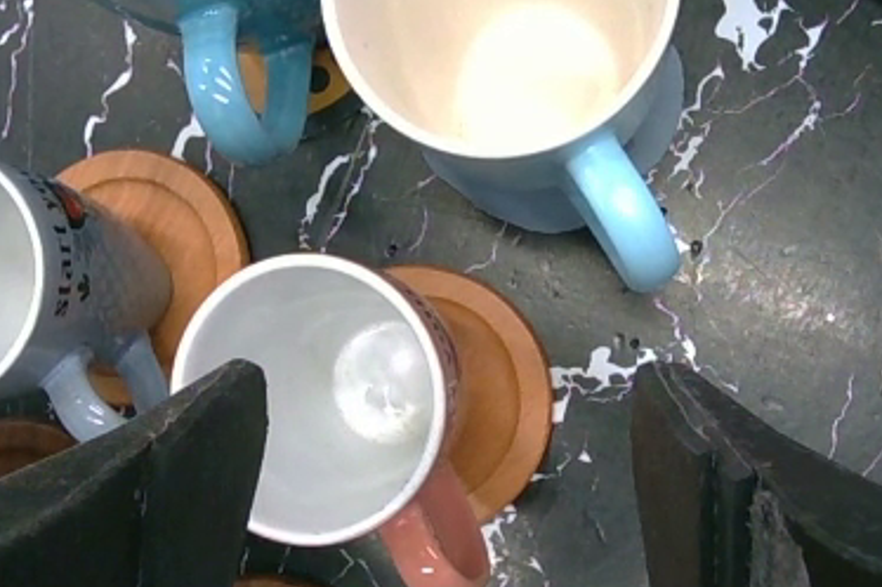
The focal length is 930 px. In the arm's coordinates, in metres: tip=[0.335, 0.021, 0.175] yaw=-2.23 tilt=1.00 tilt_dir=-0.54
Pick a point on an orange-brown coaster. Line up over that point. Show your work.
Orange-brown coaster: at (503, 434)
Spot straight below the gripper: (540, 376)
Offset right in the image ≈ -0.012 m
Offset up in the image ≈ -0.019 m
Image right, in the arm's axes = (cos(yaw), sin(yaw)) = (cos(-2.23), sin(-2.23)) = (-0.612, -0.790)
Image up, in the arm's axes = (-sin(yaw), cos(yaw)) = (0.790, -0.612)
Move = offset right × image right + offset up × image up = -0.012 × (-0.612, -0.790) + (-0.019) × (0.790, -0.612) = (-0.008, 0.021) m
Target = tip + move = (0.335, 0.021) + (-0.008, 0.021) = (0.327, 0.042) m
Length of the move = √((-0.008)² + 0.021²) = 0.022 m
Already lined up (within 0.02 m)? 0.022 ≥ 0.02, so no
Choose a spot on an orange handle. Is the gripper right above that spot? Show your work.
Orange handle: at (435, 541)
Spot straight below the gripper: (540, 376)
Offset right in the image ≈ -0.020 m
Offset up in the image ≈ -0.041 m
Image right, in the arm's axes = (cos(yaw), sin(yaw)) = (cos(-2.23), sin(-2.23)) = (-0.612, -0.790)
Image up, in the arm's axes = (-sin(yaw), cos(yaw)) = (0.790, -0.612)
Move = offset right × image right + offset up × image up = -0.020 × (-0.612, -0.790) + (-0.041) × (0.790, -0.612) = (-0.020, 0.041) m
Target = tip + move = (0.335, 0.021) + (-0.020, 0.041) = (0.315, 0.062) m
Length of the move = √((-0.020)² + 0.041²) = 0.046 m
Lined up (within 0.02 m)? 0.046 ≥ 0.02, so no
